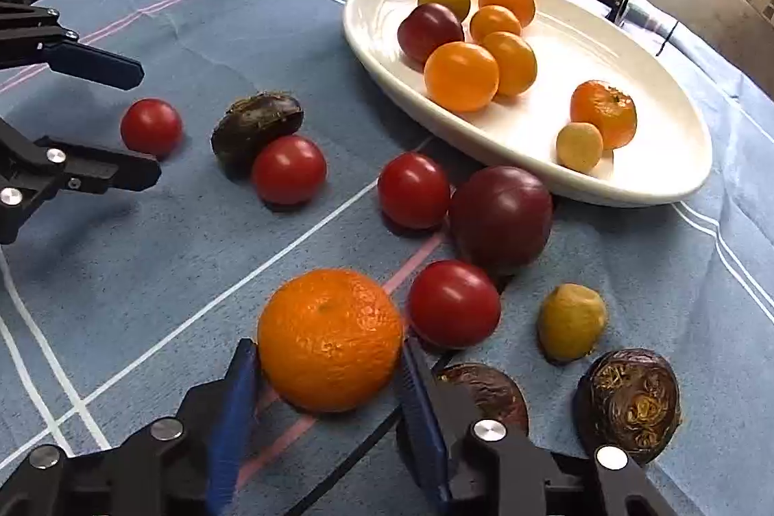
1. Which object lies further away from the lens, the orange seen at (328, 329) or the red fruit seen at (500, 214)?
red fruit
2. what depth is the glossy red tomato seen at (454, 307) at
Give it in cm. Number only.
12.8
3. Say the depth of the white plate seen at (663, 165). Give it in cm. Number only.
19.2
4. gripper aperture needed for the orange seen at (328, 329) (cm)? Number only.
4.1
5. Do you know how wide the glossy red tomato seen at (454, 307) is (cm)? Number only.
3.1
